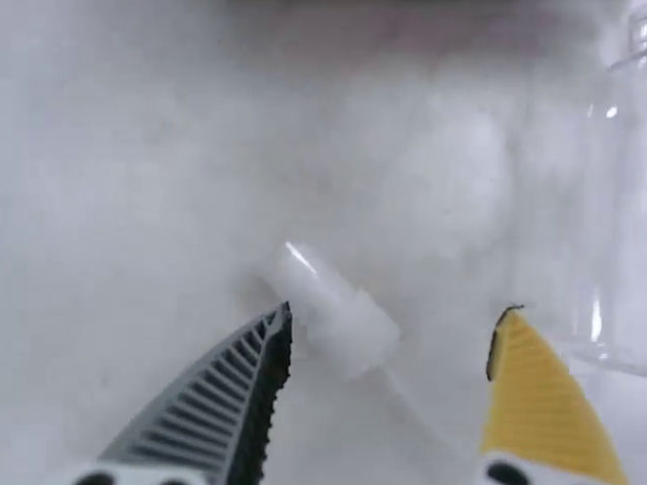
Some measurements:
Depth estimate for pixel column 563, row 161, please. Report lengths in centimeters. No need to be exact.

17 cm

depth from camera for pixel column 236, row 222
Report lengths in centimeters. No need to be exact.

15 cm

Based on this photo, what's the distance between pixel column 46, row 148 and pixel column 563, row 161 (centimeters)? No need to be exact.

17 cm

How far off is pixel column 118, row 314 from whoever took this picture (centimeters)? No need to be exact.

14 cm

